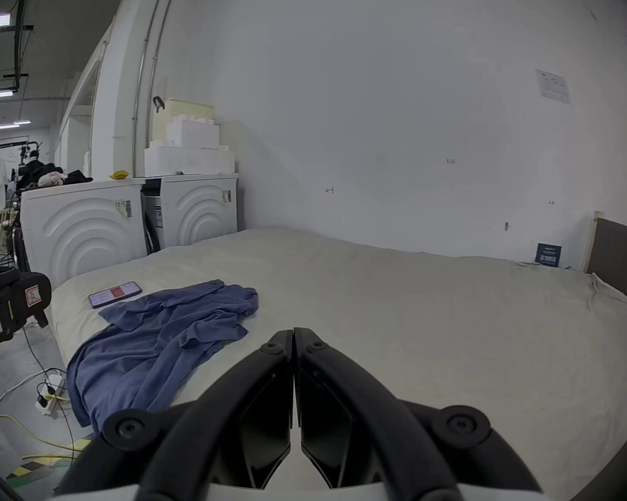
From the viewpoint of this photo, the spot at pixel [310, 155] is 128 centimetres away.
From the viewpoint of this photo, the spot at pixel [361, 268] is 85 centimetres away.
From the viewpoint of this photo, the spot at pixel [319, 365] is 8 centimetres away.
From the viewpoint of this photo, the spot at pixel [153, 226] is 99 centimetres away.
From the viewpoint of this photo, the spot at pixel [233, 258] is 86 centimetres away.
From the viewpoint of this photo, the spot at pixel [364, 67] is 99 centimetres away.
